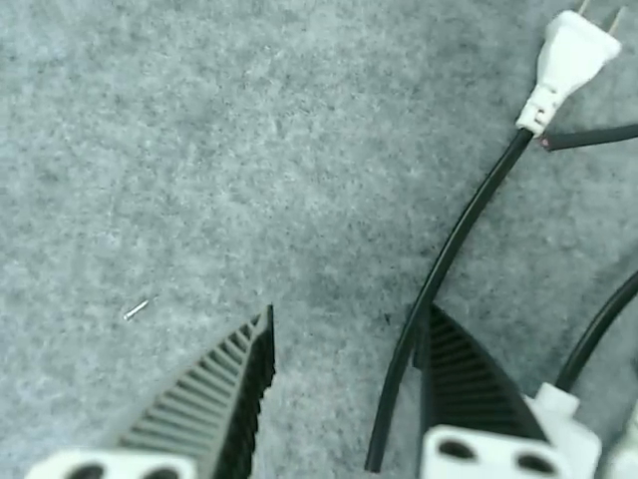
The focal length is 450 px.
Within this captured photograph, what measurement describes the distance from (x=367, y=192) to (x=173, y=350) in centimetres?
8.7

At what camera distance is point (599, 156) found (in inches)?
6.47

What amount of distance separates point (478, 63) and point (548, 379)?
116mm

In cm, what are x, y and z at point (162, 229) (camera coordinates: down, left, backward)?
(-0.4, 5.3, -15.6)

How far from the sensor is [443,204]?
0.161 m

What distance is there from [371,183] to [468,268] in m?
0.046

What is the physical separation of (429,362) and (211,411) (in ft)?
0.158

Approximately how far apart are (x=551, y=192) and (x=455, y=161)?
0.037 m

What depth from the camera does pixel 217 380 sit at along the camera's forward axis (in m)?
0.095

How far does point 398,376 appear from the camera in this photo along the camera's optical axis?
0.155 metres

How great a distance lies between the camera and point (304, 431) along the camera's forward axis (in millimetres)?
157

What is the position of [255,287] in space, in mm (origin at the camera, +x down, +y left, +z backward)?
(17, 22, -157)

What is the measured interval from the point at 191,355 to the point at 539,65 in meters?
0.157

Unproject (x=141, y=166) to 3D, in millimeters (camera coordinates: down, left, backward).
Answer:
(-26, 61, -155)

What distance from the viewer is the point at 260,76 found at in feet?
0.518

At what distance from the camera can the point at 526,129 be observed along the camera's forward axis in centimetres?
15.7

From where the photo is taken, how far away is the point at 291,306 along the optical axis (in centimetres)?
15.8

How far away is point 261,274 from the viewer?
0.517 ft
